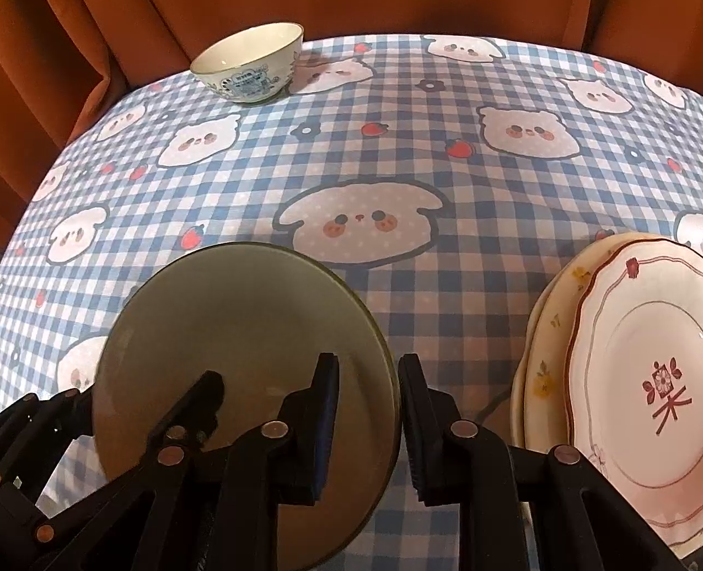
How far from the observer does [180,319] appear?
13.7cm

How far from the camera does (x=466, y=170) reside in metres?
0.250

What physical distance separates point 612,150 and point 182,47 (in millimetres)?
605

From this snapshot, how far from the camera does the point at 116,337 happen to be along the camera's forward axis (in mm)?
123

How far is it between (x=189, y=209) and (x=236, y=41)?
0.747ft

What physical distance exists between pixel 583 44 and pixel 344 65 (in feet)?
1.185

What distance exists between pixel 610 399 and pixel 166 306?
224mm

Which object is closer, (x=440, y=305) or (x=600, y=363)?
(x=600, y=363)

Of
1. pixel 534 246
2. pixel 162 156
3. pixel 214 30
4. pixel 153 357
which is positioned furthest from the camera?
pixel 214 30

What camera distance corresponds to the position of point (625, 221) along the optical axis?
0.210 metres

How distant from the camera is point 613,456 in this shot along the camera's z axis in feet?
0.390

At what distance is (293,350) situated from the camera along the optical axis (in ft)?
0.441

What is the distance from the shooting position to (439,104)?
0.295 metres

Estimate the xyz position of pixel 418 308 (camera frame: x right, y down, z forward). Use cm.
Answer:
(4.1, 1.4, 20.5)

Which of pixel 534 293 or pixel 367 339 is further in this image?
pixel 534 293

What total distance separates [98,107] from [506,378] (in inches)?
27.04

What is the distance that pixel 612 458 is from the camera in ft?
0.380

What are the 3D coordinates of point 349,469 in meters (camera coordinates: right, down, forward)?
(-0.001, 0.066, 0.110)

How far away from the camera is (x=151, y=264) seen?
0.251 meters

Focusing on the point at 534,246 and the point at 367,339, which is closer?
the point at 367,339

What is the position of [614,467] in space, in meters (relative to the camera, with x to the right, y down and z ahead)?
(0.129, 0.092, 0.112)

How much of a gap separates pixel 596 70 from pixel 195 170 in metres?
0.529

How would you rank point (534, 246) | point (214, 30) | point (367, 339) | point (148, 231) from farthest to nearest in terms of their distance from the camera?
point (214, 30), point (148, 231), point (534, 246), point (367, 339)
